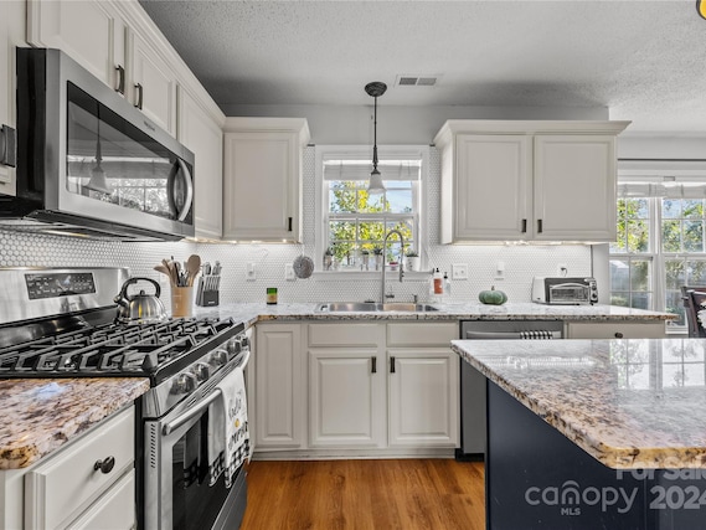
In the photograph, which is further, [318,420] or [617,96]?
[617,96]

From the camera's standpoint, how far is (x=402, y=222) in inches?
130

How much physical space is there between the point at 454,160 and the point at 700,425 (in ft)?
7.84

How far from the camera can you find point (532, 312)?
8.54 ft

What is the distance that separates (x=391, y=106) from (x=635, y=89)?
1.76 metres

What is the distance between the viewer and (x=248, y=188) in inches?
111

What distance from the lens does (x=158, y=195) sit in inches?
66.9

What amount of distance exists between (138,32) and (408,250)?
2.23m

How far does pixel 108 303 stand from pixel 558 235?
279cm

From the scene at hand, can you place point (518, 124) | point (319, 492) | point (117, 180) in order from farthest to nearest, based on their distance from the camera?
point (518, 124) → point (319, 492) → point (117, 180)

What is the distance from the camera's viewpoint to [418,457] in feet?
8.41

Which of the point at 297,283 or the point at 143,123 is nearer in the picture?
the point at 143,123

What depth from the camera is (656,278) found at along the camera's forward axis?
408 cm

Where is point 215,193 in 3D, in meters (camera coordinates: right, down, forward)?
(-0.90, -0.47, 2.68)

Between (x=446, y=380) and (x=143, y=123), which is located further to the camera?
(x=446, y=380)

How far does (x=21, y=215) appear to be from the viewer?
1.12 metres

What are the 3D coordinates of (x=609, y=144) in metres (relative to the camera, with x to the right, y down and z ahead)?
(1.79, -0.84, 2.92)

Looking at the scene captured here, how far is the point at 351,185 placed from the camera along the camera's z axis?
3.31 metres

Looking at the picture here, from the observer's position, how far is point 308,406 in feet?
8.20

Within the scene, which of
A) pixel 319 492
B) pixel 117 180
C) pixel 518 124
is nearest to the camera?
pixel 117 180

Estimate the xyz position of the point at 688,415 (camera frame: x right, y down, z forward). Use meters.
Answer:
(0.62, 0.28, 0.77)

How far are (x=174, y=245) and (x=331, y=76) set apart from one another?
5.02 feet

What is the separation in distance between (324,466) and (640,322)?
2117 mm
